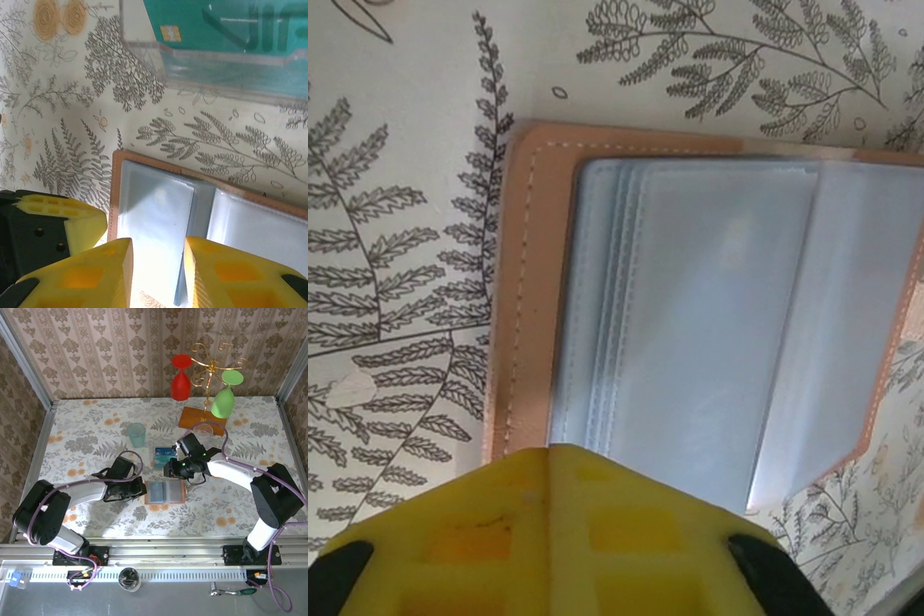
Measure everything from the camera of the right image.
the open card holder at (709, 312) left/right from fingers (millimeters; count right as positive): 32
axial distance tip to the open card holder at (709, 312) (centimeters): 2.8
